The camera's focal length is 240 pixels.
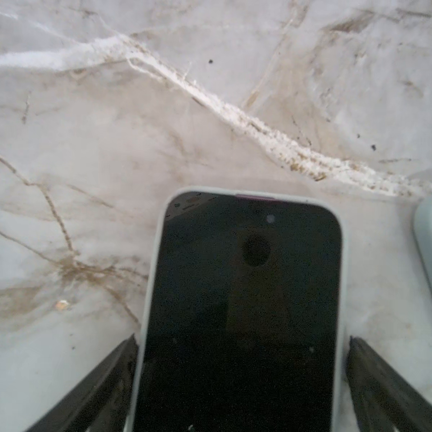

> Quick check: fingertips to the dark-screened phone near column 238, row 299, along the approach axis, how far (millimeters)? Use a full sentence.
In the pointing direction, the distance still to close between the jaws and the dark-screened phone near column 238, row 299 is 6mm.
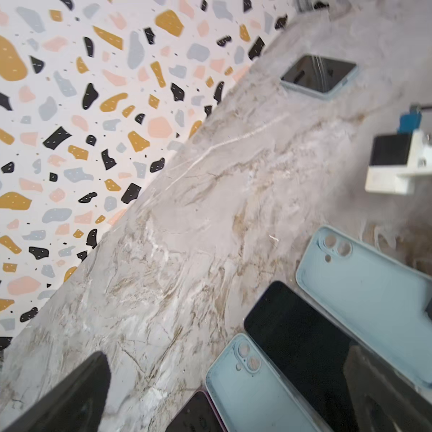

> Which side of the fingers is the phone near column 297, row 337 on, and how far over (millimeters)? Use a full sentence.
Measured left/right from the fingertips, the phone near column 297, row 337 sits 78mm to the right.
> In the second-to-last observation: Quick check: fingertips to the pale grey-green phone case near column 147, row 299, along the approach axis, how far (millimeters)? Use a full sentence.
The axial distance from the jaws to the pale grey-green phone case near column 147, row 299 is 7mm.
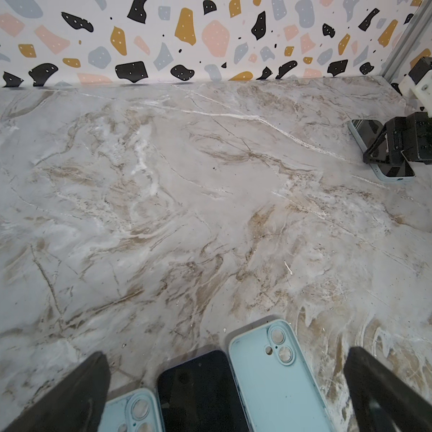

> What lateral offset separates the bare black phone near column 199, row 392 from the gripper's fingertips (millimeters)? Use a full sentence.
The left-right offset of the bare black phone near column 199, row 392 with respect to the end effector is 23mm to the left.
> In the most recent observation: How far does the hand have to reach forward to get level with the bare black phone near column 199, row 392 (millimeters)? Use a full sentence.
The fingertips would draw level with the bare black phone near column 199, row 392 after a forward move of 77mm.
